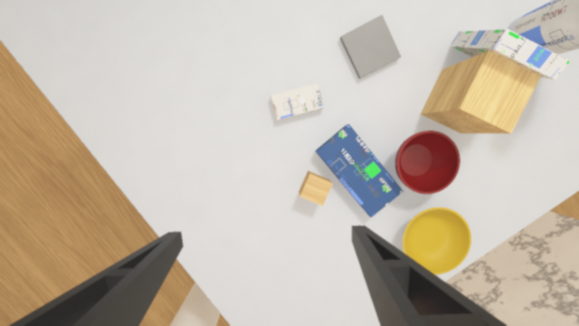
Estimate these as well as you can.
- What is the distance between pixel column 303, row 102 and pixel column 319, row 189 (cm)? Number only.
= 11.6
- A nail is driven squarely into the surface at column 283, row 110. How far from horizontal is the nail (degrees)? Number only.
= 90
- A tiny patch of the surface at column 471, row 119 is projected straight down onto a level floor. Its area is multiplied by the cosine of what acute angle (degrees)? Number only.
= 88
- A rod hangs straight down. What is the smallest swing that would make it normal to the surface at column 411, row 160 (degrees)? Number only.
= 0
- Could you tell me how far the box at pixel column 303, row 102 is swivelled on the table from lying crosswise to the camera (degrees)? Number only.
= 15
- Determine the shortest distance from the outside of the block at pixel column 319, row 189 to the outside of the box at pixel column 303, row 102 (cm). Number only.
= 7.7
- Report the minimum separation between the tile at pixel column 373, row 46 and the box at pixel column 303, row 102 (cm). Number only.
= 5.4
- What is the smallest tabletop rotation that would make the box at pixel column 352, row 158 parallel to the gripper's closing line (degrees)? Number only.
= 52
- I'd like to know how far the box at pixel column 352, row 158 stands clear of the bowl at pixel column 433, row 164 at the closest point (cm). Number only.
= 0.7
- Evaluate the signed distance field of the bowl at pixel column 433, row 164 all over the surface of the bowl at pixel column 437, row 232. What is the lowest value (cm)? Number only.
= 2.5
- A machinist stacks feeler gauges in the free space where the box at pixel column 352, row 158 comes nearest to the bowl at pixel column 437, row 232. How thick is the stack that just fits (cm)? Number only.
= 3.5
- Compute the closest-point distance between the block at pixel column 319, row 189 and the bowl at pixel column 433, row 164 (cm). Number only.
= 8.3
